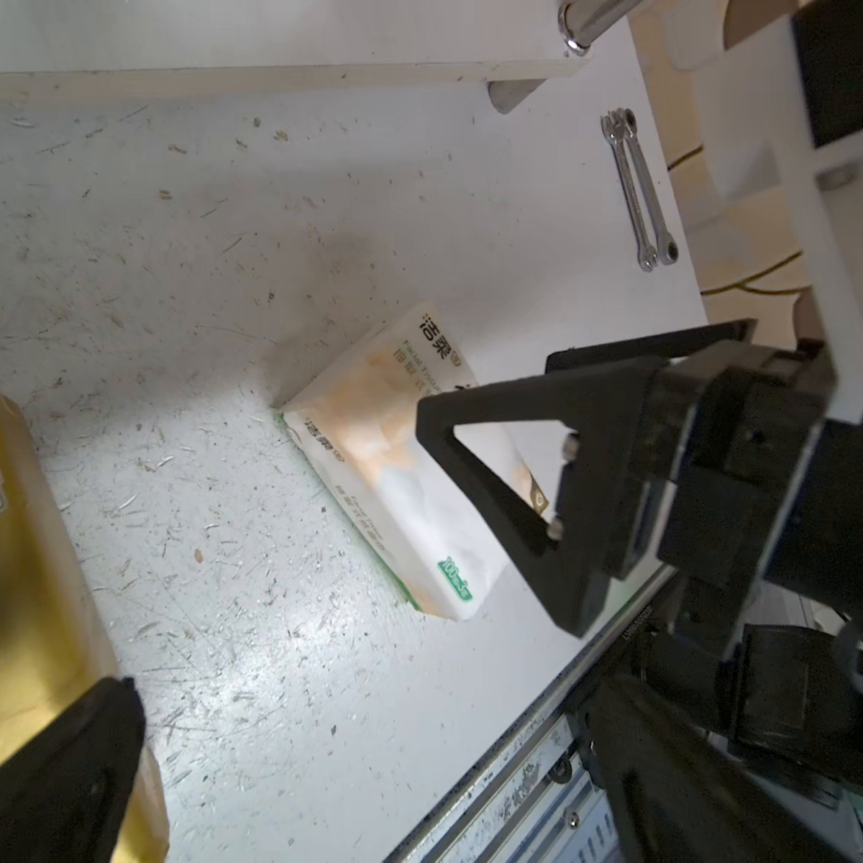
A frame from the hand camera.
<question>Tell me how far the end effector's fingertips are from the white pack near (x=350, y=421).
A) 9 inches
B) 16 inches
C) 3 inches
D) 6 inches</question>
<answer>D</answer>
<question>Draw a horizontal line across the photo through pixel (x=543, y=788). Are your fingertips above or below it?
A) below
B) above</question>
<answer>B</answer>
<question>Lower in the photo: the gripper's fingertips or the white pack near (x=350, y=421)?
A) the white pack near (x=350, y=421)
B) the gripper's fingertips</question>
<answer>B</answer>
